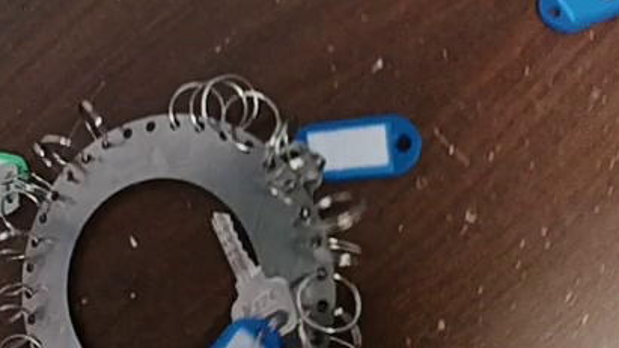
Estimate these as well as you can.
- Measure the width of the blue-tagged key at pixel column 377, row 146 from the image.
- 0.9 inches
